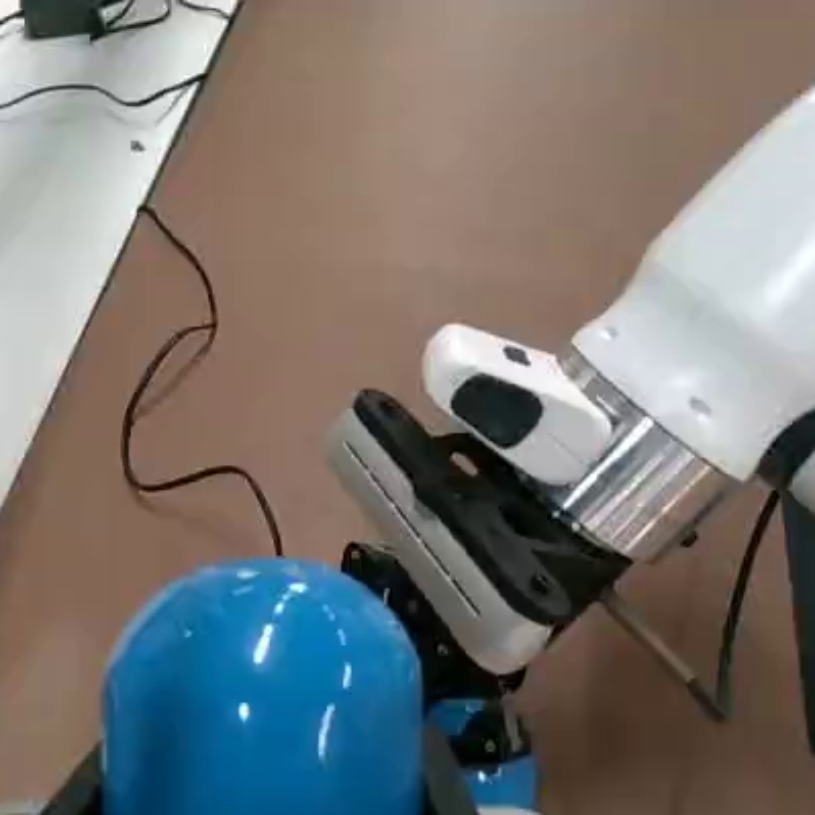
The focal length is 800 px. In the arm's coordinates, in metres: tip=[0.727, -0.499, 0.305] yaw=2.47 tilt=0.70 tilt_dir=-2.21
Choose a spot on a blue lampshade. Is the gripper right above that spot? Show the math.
Blue lampshade: at (258, 769)
Where the gripper would land: (280, 758)
Gap right in the image ≈ 0.002 m
Gap up in the image ≈ -0.015 m
Image right, in the arm's axes = (cos(yaw), sin(yaw)) = (cos(2.47), sin(2.47)) = (-0.783, 0.622)
Image up, in the arm's axes = (-sin(yaw), cos(yaw)) = (-0.622, -0.783)
Move = gap right · image right + gap up · image up = 0.002 · (-0.783, 0.622) + (-0.015) · (-0.622, -0.783) = (0.008, 0.013) m
Target = tip + move = (0.727, -0.499) + (0.008, 0.013) = (0.735, -0.486) m
Length of the move = √(0.008² + 0.013²) = 0.015 m
Lined up (within 0.02 m)? 0.015 < 0.02, so yes
